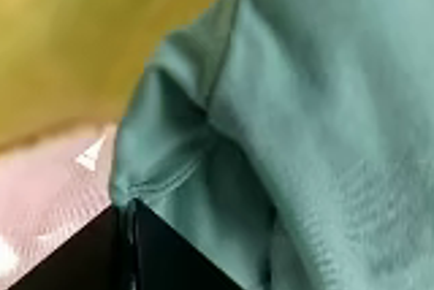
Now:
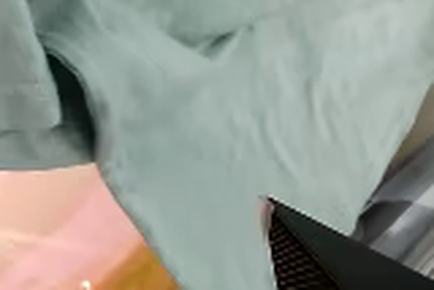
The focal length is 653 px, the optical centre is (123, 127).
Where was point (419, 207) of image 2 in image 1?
out of view
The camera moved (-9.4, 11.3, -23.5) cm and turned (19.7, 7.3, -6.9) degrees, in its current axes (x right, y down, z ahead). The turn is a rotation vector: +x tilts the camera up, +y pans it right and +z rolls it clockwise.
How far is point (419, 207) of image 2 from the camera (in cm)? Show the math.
Match in image 1: out of view, so can't triangulate
Estimated depth ≈ 64.6 cm
